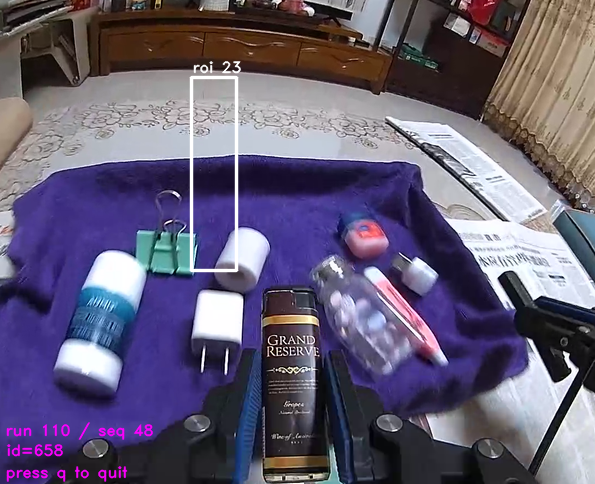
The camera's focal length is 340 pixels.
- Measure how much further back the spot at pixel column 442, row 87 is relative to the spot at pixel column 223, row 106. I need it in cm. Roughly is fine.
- 178 cm
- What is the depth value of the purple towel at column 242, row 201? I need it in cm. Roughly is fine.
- 28 cm
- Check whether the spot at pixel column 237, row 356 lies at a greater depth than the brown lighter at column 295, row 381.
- yes
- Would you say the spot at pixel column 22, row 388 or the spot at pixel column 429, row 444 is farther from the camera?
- the spot at pixel column 22, row 388
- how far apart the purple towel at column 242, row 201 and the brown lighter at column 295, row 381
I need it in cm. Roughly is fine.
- 20 cm
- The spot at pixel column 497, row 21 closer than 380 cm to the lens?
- yes
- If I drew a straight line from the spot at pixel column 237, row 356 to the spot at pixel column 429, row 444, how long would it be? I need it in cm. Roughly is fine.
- 13 cm
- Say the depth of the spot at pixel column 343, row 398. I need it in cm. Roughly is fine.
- 8 cm
